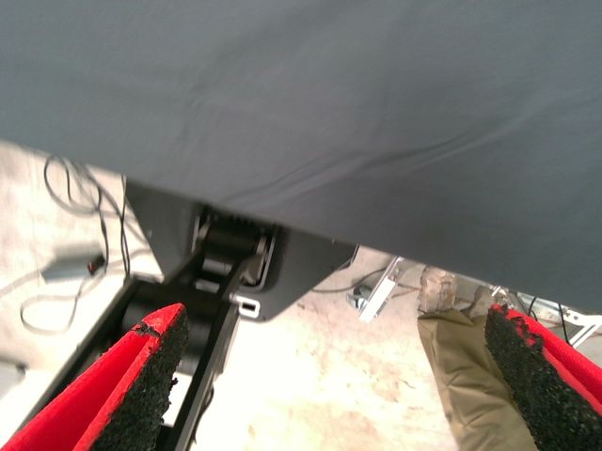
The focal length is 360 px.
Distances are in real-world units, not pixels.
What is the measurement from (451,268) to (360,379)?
1275 millimetres

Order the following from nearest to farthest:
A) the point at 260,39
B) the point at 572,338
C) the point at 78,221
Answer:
the point at 260,39 < the point at 572,338 < the point at 78,221

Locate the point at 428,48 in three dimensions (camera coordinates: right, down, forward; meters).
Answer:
(0.073, -0.104, 0.217)

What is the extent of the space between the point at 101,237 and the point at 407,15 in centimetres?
134.8

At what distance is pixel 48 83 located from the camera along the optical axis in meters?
0.243

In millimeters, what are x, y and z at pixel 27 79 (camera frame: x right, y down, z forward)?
(-190, -96, 243)

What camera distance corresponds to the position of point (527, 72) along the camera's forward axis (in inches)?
8.55

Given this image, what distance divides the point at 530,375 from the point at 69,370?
1.669 ft

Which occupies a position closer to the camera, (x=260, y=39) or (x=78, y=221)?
(x=260, y=39)

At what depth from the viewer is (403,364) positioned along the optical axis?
1387 mm

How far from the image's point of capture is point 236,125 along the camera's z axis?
0.248 m

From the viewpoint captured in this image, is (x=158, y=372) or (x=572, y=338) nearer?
(x=158, y=372)

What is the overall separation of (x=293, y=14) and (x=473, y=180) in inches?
6.35

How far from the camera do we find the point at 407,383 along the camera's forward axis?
1422 mm

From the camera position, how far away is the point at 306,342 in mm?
1350

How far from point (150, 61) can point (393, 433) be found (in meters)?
1.692

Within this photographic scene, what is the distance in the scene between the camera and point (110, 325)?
0.501m

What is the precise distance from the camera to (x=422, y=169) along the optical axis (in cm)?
25.1

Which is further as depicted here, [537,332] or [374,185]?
[374,185]

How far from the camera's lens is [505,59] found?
0.215m

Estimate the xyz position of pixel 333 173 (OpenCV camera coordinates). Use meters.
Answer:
(0.019, -0.033, 0.258)

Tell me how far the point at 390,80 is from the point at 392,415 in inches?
61.72

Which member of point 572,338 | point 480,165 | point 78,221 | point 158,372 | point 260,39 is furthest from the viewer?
point 78,221
